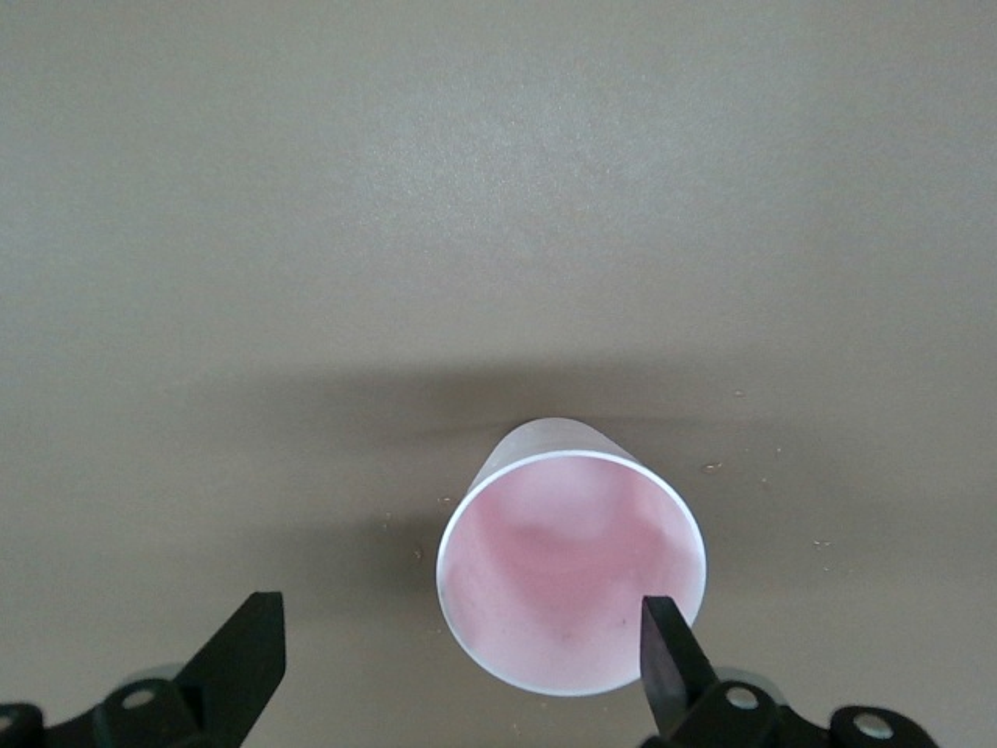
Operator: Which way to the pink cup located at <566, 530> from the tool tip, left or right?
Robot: Should be right.
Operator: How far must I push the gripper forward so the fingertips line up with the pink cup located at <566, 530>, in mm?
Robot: 89 mm more.
